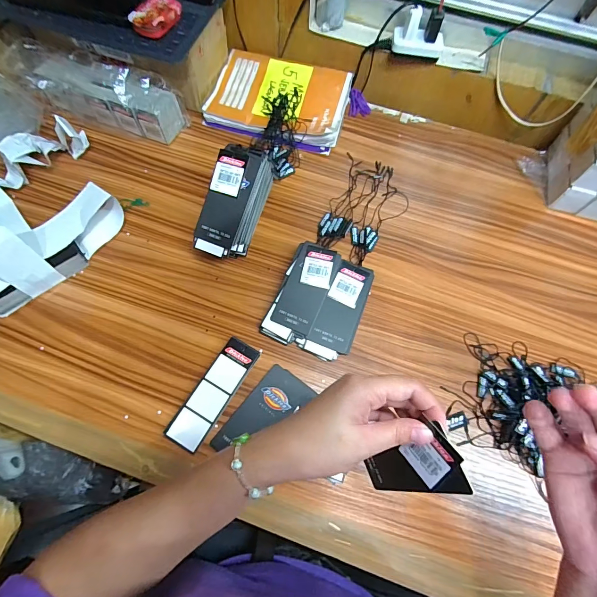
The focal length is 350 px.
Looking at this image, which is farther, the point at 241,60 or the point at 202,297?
the point at 241,60

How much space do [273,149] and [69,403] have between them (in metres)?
0.410

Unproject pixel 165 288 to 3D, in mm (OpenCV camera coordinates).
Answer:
(-164, -12, 427)

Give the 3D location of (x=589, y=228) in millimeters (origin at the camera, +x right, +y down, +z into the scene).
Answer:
(410, -100, 489)

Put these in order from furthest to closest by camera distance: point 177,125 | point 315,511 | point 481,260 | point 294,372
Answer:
point 177,125 → point 481,260 → point 294,372 → point 315,511

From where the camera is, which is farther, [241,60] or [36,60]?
[241,60]

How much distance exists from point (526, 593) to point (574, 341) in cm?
27.9

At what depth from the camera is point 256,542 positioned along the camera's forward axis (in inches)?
15.71

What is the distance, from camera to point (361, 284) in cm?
42.2

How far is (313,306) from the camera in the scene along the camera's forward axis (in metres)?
0.412

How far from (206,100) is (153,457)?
0.500 meters

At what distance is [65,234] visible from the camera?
1.356ft

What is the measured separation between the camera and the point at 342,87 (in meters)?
0.546

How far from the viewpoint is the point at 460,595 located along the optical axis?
325mm

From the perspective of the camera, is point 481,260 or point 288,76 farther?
point 288,76

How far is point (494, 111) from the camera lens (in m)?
0.538

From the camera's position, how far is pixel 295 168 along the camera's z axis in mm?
507

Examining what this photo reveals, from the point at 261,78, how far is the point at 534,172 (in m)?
0.445

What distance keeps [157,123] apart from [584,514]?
0.587m

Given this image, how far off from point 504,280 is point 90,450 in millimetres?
529

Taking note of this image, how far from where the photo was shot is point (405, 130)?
1.812ft

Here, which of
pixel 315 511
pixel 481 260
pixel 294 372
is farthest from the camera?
pixel 481 260

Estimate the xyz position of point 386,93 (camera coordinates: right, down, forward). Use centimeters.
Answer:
(14.5, -33.7, 56.9)
